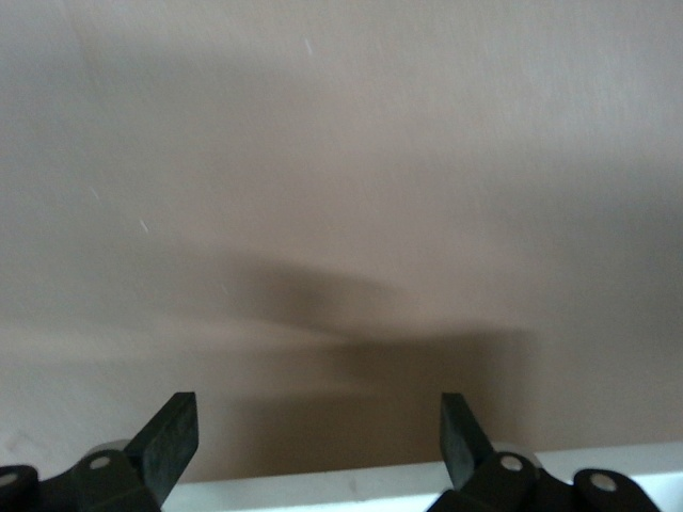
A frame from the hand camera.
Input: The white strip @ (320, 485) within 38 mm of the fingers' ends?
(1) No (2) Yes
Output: 2
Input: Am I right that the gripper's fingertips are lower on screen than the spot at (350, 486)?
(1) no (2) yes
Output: 1
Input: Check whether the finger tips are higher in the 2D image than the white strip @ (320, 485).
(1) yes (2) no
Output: 1
